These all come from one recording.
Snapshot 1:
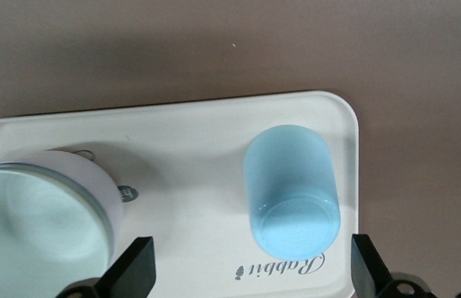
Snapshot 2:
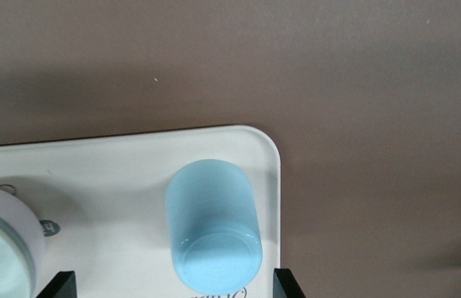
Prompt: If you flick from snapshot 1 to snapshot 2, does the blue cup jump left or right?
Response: left

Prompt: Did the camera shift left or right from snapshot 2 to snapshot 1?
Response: left

